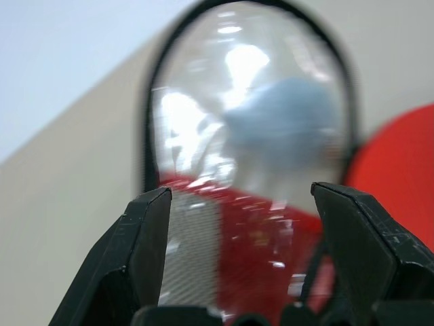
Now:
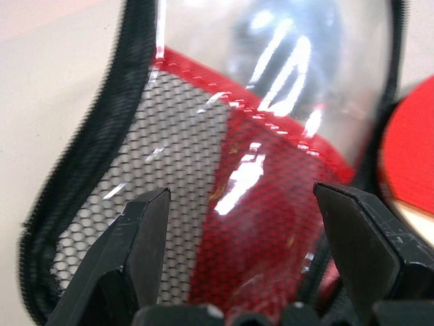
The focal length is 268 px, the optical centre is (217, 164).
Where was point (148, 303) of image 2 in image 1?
on the gripper
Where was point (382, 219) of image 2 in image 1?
on the gripper
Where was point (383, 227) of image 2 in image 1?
on the gripper
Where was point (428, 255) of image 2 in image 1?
on the gripper
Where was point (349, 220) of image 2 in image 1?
on the gripper
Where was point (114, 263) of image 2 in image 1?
on the gripper
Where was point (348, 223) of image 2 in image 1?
on the gripper
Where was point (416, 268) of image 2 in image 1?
on the gripper
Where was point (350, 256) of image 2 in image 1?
on the gripper
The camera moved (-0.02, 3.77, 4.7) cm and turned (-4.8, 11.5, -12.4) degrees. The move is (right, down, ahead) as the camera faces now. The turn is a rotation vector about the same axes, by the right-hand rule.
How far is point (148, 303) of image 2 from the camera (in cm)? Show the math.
Same point in image 1: it moves with the camera, so can't triangulate
Estimated depth ≈ 7.0 cm
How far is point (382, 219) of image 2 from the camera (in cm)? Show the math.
Same point in image 1: it moves with the camera, so can't triangulate
Estimated depth ≈ 7.0 cm
